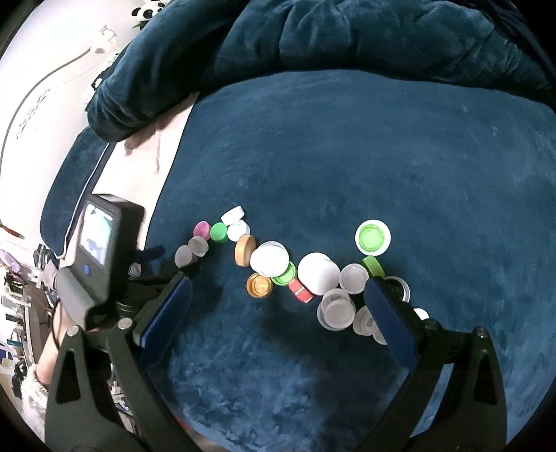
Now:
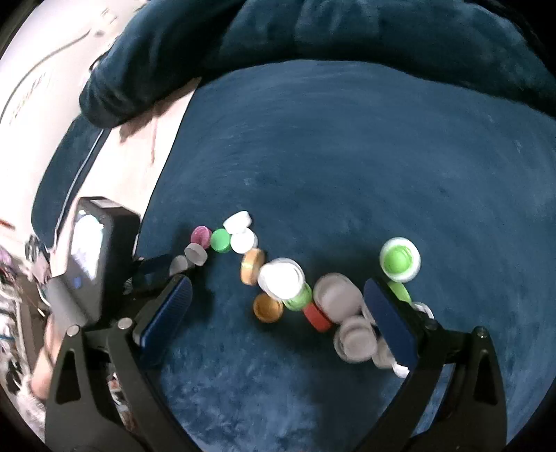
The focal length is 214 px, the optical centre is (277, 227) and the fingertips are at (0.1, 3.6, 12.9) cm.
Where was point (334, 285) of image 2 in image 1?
[315, 262]
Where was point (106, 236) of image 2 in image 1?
[114, 226]
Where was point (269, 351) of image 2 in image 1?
[262, 326]
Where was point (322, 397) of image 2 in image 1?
[311, 369]
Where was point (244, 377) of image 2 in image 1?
[240, 353]
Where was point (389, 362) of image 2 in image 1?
[369, 330]
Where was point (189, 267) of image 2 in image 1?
[193, 259]
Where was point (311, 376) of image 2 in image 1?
[300, 347]
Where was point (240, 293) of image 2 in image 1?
[236, 275]
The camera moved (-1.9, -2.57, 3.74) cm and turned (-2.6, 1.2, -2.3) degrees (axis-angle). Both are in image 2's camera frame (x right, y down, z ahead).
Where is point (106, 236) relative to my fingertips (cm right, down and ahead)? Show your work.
Same point in image 1: (114, 226)
Lens distortion: too large to triangulate
Depth by eye ≈ 12.3 cm
Right of the camera ≈ -13.0 cm
Down from the camera ≈ 0.7 cm
From the fingertips = (right, down, depth) - fingertips = (-13.0, 0.7, 12.3) - (0.1, 3.6, 12.9) = (-13.1, -2.9, -0.6) cm
Between the fingers? no
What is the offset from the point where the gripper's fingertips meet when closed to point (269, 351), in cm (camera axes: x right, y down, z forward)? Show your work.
Same point in image 1: (262, 326)
Lens distortion: too large to triangulate
Depth by eye ≈ 19.2 cm
Right of the camera ≈ -0.8 cm
Down from the camera ≈ 12.6 cm
From the fingertips = (right, down, depth) - fingertips = (-0.8, 12.6, 19.2) - (0.1, 3.6, 12.9) = (-0.9, 9.0, 6.3) cm
Between the fingers? no
